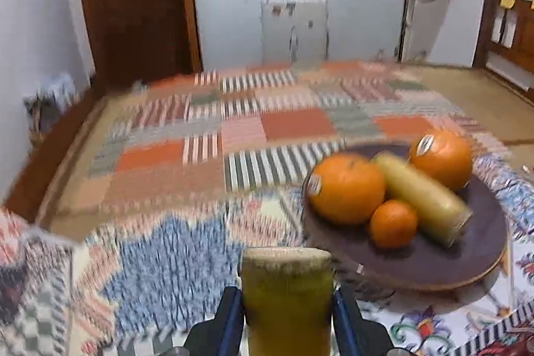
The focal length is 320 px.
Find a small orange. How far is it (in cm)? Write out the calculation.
Position in the image: (393, 224)
Edge pixels: (393, 199), (393, 248)
Apparent size = 248 − 199 = 49 px
Physical size ≈ 3.7 cm
Distance = focal length × physical size / apparent size = 320 × 3.7 / 49 = 24.2 cm
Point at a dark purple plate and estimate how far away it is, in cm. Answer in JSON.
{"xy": [424, 266], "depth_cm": 23.1}
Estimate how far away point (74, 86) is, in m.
1.398
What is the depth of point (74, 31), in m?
1.766
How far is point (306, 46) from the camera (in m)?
1.569
